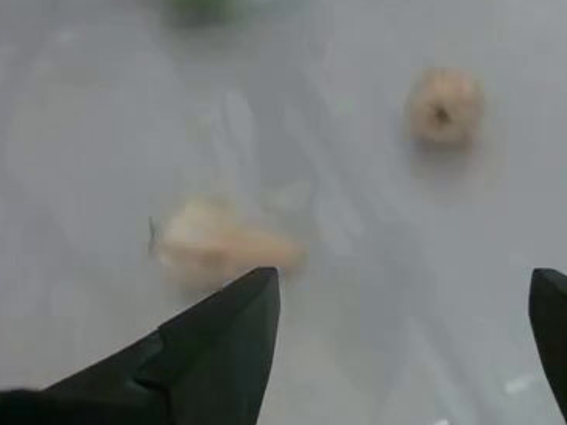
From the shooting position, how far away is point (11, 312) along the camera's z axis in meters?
0.27

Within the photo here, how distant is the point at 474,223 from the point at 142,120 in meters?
0.21

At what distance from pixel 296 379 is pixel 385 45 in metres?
0.23

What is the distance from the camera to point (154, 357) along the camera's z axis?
0.228 ft

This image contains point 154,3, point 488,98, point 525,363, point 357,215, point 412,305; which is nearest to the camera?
point 525,363

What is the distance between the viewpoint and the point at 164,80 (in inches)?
14.09

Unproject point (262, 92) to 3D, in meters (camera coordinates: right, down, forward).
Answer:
(-0.012, -0.078, 0.335)

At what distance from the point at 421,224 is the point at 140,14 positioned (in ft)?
0.94

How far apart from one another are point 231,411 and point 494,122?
26.0cm

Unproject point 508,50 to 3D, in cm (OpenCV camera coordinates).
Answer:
(15.3, -11.0, 32.3)

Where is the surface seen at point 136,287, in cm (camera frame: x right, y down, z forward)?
(-7.0, 3.6, 26.3)

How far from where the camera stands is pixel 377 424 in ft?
0.66

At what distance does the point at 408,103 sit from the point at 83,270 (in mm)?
189

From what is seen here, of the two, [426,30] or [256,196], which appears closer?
[256,196]

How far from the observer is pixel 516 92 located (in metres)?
0.30

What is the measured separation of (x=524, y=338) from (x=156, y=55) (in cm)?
30.6

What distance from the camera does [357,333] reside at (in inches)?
8.91

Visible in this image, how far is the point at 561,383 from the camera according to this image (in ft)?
0.28

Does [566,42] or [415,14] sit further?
[415,14]

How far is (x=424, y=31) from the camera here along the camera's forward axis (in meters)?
0.35

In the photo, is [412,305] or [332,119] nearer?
[412,305]

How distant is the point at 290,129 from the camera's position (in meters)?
0.31

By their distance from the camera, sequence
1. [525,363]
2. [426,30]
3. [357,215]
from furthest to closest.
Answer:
[426,30]
[357,215]
[525,363]
